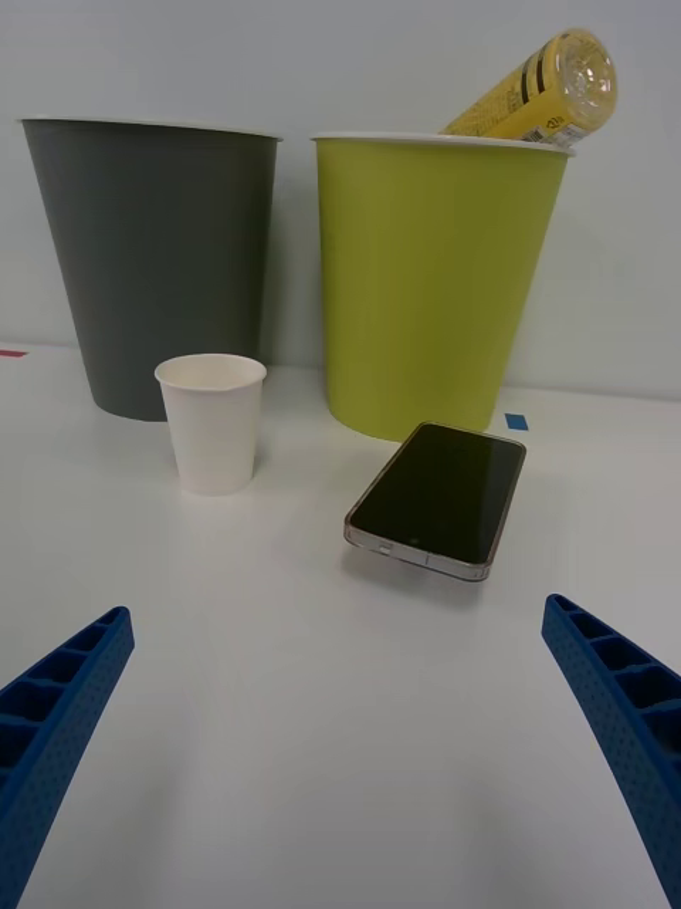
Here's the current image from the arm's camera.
Operator: Seen from the camera, which direction should I sweep my arm to get from the black smartphone over to the bottle at [571, 87]: right or left?
a. left b. right
Robot: b.
Operator: To slide the bottle at [571, 87] horizontally in the image until it touches the black smartphone, which way does the bottle at [571, 87] move, right or left?
a. right b. left
Robot: b.
